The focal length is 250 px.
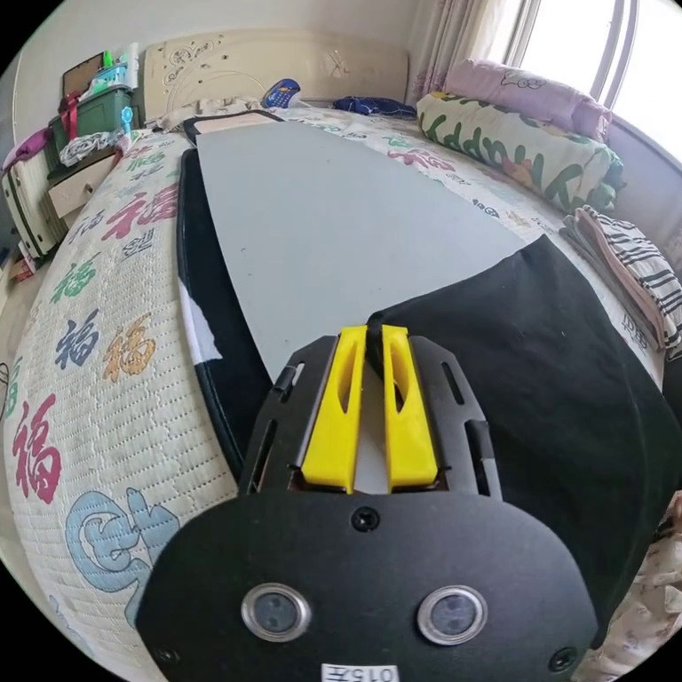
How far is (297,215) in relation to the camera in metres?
0.49

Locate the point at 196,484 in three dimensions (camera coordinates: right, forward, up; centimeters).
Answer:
(-16.1, 22.8, -15.7)

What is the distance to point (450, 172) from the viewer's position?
829 mm

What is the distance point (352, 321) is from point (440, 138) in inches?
71.09

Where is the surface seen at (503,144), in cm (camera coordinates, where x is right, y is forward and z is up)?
(90.6, 95.5, 113.2)

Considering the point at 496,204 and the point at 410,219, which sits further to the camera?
the point at 496,204

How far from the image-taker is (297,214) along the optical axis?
0.49 metres

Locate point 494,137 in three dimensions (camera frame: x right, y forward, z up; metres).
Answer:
(0.872, 0.977, 1.200)

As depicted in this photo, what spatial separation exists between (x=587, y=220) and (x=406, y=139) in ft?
3.72

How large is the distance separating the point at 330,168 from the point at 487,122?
1.23m

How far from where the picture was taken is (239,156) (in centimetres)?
74.2

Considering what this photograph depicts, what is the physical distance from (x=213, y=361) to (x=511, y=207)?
105.2 centimetres

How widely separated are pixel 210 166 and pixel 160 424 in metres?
0.85

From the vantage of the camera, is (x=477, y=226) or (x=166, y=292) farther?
(x=477, y=226)

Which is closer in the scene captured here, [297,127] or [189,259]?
[189,259]

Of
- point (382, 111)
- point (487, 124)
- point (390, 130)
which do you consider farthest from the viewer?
point (382, 111)

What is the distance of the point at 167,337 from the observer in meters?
0.32

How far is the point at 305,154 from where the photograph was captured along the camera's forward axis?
76.4 centimetres

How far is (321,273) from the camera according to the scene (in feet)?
1.28

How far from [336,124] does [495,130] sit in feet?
3.34

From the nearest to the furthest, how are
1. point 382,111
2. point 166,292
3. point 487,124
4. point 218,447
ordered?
point 218,447, point 166,292, point 487,124, point 382,111

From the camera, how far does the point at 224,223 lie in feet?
1.51

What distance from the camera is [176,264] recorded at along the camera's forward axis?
400 mm
